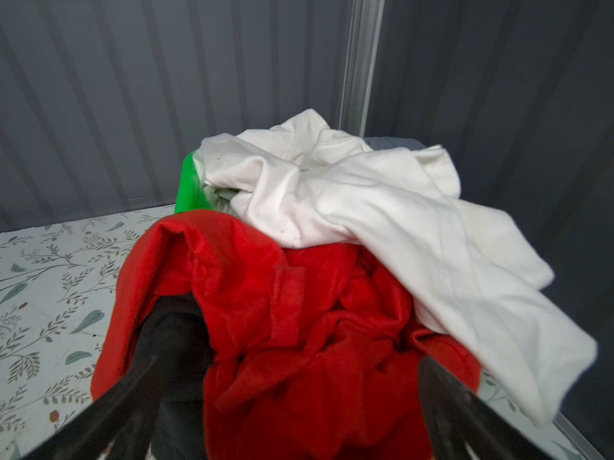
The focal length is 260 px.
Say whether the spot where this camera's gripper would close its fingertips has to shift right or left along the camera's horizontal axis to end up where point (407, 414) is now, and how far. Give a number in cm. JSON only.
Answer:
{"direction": "right", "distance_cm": 5.9}

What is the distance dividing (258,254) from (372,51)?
1.323ft

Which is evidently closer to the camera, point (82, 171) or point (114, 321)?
point (114, 321)

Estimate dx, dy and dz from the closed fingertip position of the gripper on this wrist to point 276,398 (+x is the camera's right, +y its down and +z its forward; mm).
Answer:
(-8, 28, 30)

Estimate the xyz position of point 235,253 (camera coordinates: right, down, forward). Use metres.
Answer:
(-0.048, 0.014, 0.168)

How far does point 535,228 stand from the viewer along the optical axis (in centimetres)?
25.7

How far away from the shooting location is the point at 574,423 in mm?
235

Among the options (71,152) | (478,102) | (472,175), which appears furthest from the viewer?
(71,152)

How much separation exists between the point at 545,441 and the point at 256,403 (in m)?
0.247

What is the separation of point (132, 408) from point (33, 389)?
0.254m

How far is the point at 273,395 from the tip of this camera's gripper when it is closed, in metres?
0.041

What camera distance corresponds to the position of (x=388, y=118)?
0.427m

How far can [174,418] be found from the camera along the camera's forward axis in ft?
0.419

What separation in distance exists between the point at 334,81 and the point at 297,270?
1.345 feet

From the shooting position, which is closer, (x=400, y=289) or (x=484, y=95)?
(x=400, y=289)

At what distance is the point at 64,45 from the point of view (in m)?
0.304

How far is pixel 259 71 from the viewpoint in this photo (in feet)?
1.333

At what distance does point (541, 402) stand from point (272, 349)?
0.466ft

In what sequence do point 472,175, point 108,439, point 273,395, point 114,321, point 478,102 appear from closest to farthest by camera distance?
point 108,439, point 273,395, point 114,321, point 478,102, point 472,175

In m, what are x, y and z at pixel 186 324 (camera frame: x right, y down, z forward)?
(-0.078, 0.057, 0.162)

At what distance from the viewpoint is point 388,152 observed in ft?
0.765

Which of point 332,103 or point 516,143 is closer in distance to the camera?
point 516,143

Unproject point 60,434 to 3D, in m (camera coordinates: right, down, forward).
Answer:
(-0.058, 0.045, 0.058)

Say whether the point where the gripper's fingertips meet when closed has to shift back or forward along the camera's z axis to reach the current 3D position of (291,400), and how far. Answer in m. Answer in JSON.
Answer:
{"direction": "forward", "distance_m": 0.031}

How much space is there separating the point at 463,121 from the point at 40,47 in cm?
52.1

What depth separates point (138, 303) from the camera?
147 millimetres

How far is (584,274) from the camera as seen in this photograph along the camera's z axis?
0.230m
